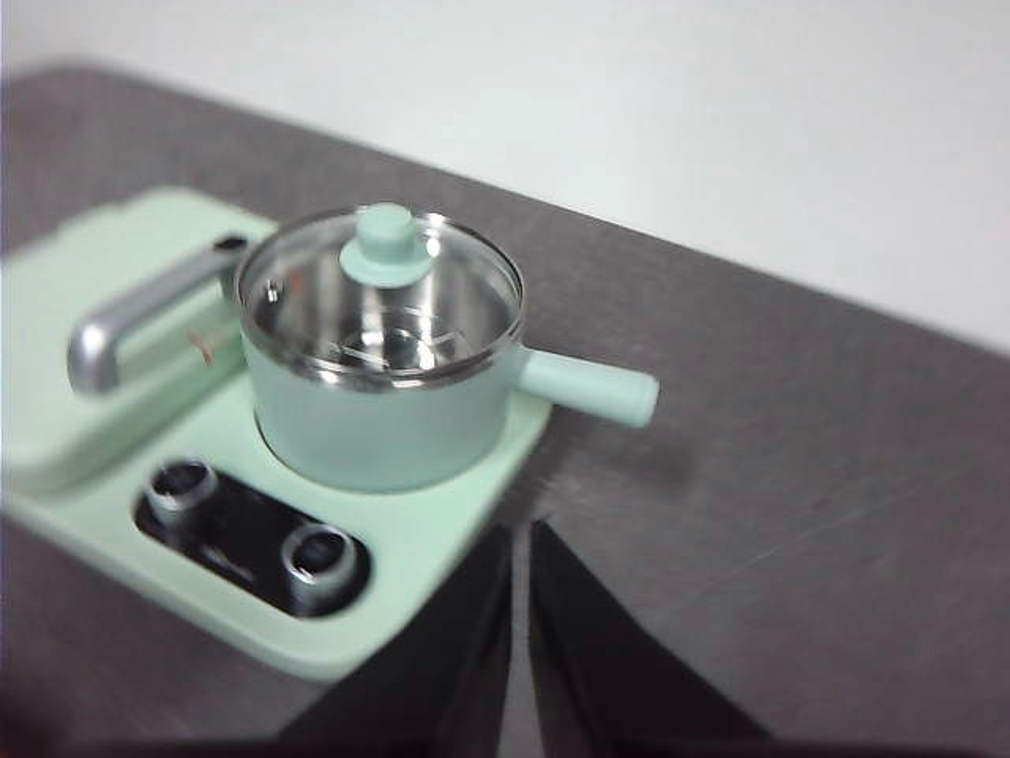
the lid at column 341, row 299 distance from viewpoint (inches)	17.2
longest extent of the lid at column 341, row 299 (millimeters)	153
